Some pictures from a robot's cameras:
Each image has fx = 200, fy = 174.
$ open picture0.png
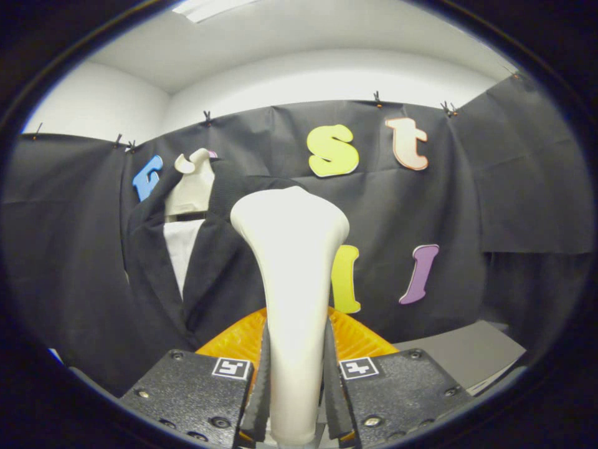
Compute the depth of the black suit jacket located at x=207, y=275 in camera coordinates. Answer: 26.9 cm
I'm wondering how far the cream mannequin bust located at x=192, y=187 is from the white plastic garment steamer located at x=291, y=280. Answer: 30.6 cm
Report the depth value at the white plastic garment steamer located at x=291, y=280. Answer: 11.6 cm
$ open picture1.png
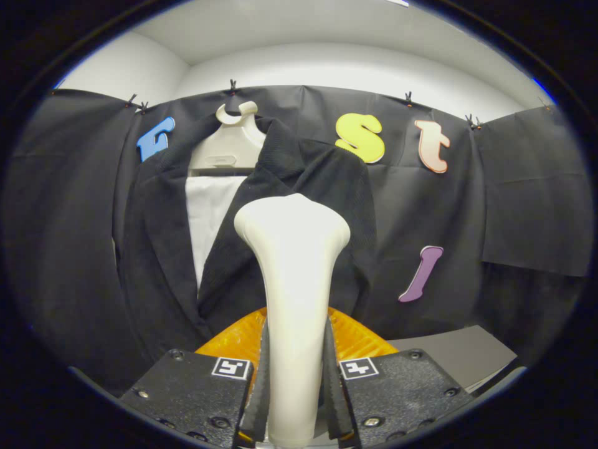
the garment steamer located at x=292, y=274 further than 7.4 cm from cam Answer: yes
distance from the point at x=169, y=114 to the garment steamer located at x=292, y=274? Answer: 106.9 cm
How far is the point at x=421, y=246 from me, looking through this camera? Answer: 68.5 cm
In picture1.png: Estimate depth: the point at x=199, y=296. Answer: 21.9 cm
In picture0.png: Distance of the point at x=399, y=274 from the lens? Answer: 70.6 cm
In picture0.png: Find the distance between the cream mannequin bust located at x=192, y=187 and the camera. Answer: 32.5 cm
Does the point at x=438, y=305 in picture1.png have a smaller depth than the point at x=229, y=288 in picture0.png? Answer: no
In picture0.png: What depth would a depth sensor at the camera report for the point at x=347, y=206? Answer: 71.3 cm
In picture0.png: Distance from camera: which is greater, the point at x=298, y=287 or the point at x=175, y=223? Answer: the point at x=175, y=223
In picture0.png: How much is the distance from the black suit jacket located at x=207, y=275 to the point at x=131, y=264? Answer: 18.5 cm
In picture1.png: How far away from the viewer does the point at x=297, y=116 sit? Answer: 70.4 cm
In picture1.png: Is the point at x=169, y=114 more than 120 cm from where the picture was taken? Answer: no
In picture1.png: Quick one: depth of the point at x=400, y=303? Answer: 73.6 cm
